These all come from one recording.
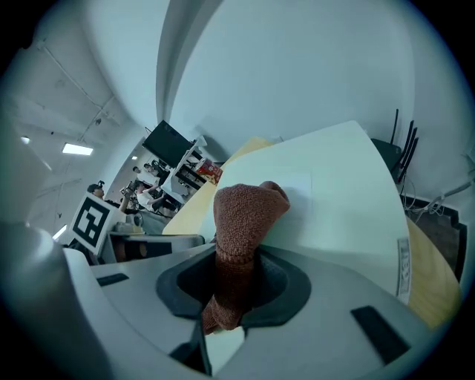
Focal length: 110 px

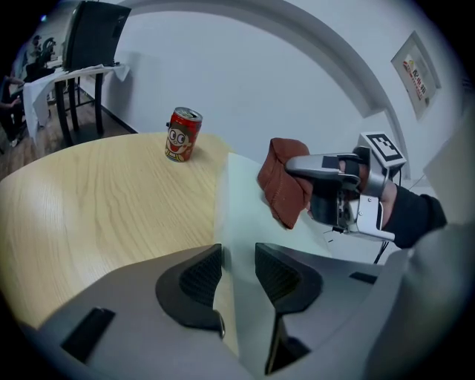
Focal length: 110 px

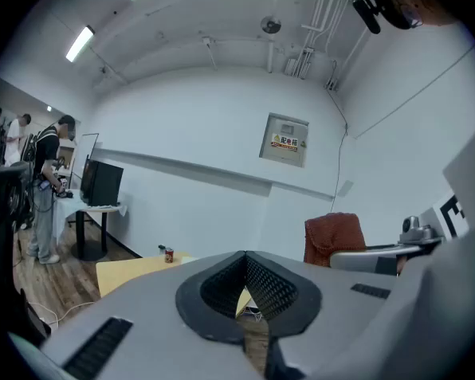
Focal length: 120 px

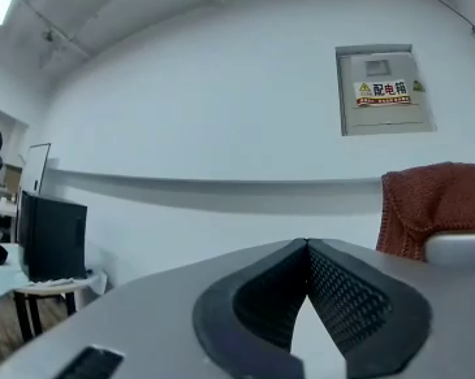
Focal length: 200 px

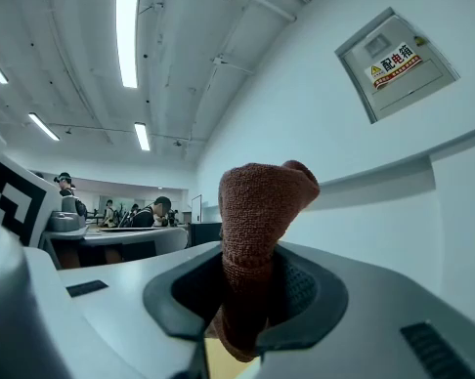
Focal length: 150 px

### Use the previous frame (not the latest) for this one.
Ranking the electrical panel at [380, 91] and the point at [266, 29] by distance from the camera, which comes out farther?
The point at [266, 29]

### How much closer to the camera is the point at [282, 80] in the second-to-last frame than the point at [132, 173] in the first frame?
2118 millimeters

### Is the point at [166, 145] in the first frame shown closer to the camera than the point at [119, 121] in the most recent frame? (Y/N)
Y

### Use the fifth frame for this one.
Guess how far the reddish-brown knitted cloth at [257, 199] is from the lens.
Approximately 79 millimeters

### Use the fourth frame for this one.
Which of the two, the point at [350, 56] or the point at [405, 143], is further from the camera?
The point at [350, 56]

